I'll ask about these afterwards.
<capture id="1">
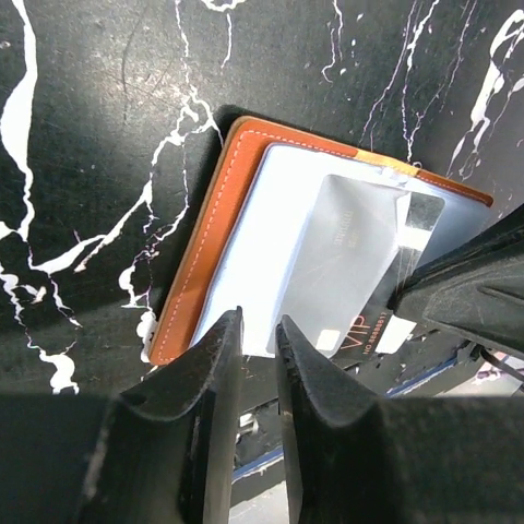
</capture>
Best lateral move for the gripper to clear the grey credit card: left.
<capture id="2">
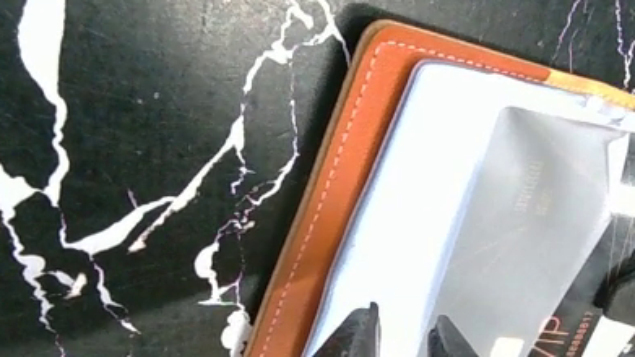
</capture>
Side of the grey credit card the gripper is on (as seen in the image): left
